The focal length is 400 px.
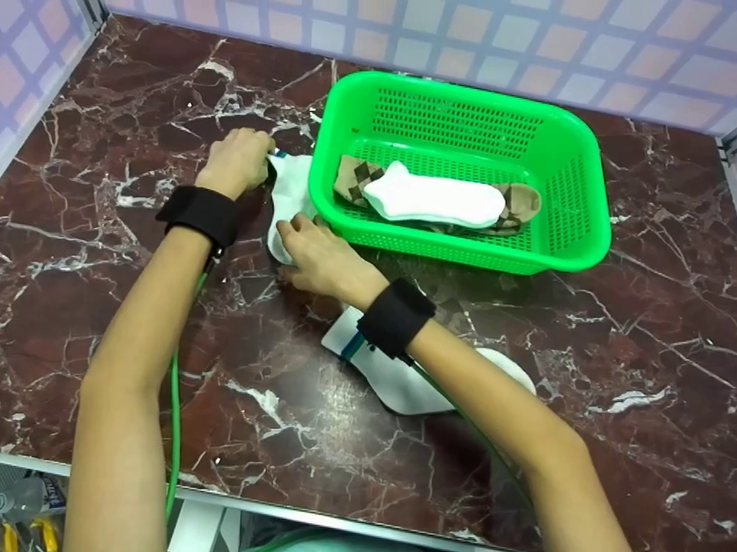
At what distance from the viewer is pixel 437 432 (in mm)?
488

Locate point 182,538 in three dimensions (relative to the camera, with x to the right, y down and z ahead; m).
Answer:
(-0.236, 0.333, 0.489)

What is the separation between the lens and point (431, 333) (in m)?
0.394

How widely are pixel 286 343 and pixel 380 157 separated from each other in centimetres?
33.1

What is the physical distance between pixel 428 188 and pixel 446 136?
5.11 inches

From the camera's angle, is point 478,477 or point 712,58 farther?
point 712,58

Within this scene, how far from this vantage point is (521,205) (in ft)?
2.012

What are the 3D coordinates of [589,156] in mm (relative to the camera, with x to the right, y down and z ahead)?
(300, -162, 575)

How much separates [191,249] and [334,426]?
0.251 meters

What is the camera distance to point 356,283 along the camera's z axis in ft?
1.322

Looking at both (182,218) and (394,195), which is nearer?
(182,218)

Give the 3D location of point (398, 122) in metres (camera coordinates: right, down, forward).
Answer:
(0.046, -0.237, 0.630)

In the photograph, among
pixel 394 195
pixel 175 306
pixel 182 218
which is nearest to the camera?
pixel 175 306

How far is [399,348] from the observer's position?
0.395m

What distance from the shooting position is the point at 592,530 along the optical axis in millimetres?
326

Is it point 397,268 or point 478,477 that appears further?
point 397,268

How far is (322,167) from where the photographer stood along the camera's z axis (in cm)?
50.4

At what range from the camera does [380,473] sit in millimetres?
445

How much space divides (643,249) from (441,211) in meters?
0.335

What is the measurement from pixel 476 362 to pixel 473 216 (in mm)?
239

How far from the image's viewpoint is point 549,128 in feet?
2.032

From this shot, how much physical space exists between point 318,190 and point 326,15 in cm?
40.7

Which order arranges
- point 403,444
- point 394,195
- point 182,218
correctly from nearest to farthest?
point 182,218 → point 403,444 → point 394,195
